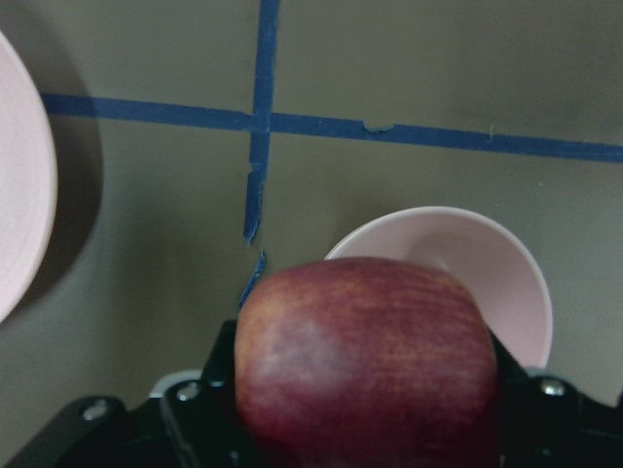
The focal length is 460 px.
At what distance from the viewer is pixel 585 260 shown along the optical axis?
0.887ft

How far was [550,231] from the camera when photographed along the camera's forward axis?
0.868 feet

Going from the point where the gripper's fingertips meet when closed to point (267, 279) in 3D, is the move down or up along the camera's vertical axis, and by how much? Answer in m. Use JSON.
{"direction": "up", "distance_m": 0.024}

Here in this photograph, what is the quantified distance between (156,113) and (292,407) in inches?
6.74

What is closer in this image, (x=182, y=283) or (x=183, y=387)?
(x=183, y=387)

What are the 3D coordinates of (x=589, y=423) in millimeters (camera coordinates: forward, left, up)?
(94, -56, -40)

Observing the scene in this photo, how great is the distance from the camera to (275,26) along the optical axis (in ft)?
0.752

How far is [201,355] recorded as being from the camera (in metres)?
0.251

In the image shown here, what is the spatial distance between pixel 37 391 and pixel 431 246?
8.86 inches

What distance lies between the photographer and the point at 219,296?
9.73 inches

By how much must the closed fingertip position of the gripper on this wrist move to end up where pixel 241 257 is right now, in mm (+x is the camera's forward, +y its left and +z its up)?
(86, 53, 25)

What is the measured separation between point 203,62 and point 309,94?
0.179ft

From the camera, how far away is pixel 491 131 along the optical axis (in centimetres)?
25.1

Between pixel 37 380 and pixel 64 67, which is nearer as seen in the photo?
pixel 64 67

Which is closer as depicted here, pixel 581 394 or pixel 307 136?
pixel 581 394

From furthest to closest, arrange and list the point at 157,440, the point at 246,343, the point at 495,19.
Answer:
the point at 495,19 > the point at 246,343 > the point at 157,440

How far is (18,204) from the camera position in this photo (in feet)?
0.714

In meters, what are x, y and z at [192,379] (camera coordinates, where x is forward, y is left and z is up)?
(0.110, 0.031, -0.035)

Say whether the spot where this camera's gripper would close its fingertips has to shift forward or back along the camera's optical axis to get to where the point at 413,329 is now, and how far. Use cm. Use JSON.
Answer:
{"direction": "back", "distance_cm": 3.8}

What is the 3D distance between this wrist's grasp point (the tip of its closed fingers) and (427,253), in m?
0.104

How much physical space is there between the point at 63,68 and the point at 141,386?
16.8 cm

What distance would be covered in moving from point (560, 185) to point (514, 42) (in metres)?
0.084

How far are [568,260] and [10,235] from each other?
301 mm

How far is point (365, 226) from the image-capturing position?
0.644ft

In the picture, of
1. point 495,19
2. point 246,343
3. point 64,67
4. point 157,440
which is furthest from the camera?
point 495,19

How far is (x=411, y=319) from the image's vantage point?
0.123 m

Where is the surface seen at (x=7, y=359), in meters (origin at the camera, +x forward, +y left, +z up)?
(0.239, 0.164, -0.067)
